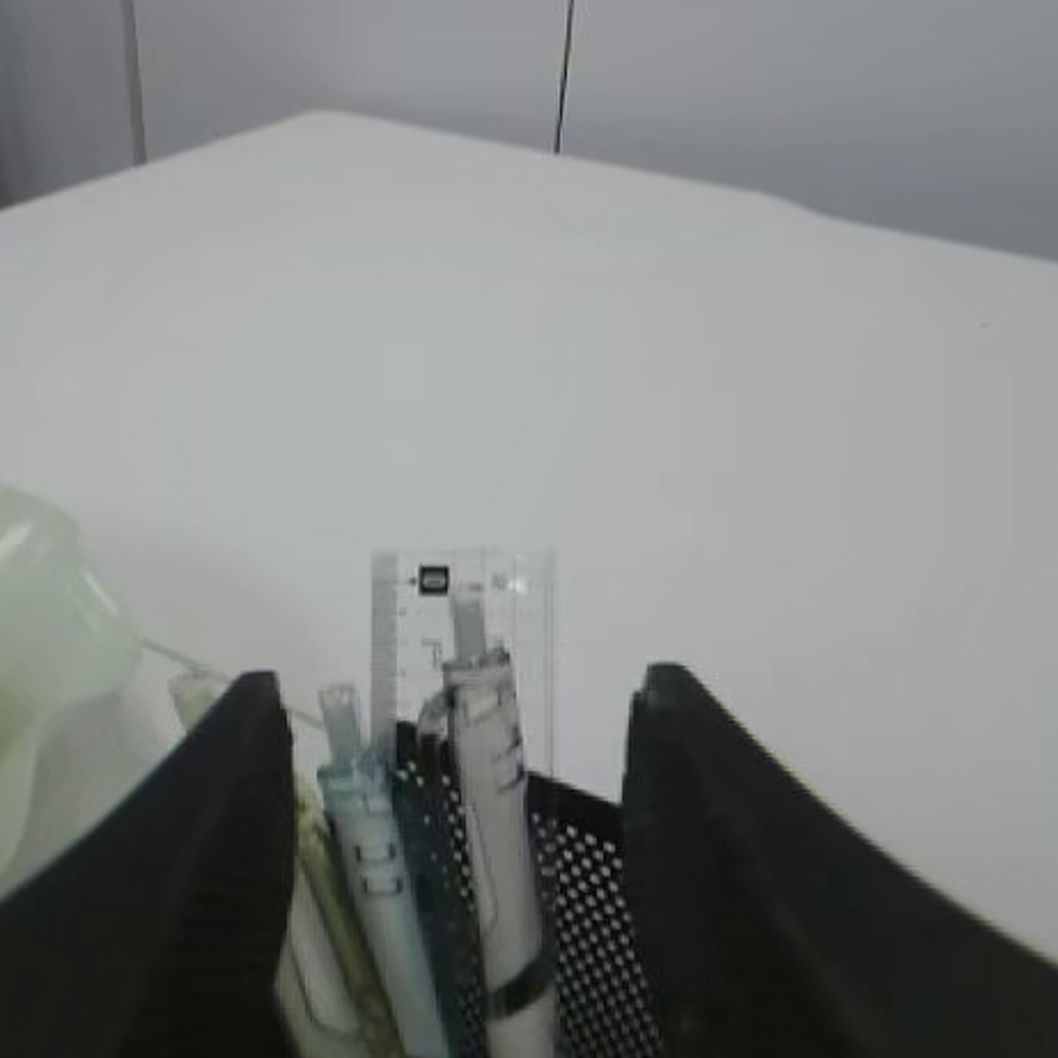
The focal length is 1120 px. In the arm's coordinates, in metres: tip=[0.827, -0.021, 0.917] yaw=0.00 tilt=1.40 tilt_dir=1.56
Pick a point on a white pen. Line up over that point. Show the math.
White pen: pixel (496, 838)
Where the gripper would land: (424, 1014)
Error right in the picture ≈ 0.009 m
Error up in the picture ≈ 0.018 m
Picture right, in the arm's axes = (cos(yaw), sin(yaw)) = (cos(0.00), sin(0.00)) = (1.000, 0.000)
Picture up, in the arm's axes = (-sin(yaw), cos(yaw)) = (0.000, 1.000)
Move = error right × picture right + error up × picture up = 0.009 × (1.000, 0.000) + 0.018 × (0.000, 1.000) = (0.009, 0.018) m
New position = tip + move = (0.827, -0.021) + (0.009, 0.018) = (0.836, -0.003) m
Length of the move = √(0.009² + 0.018²) = 0.02012 m
Already lined up (within 0.02 m)? 0.02012 ≥ 0.02, so no
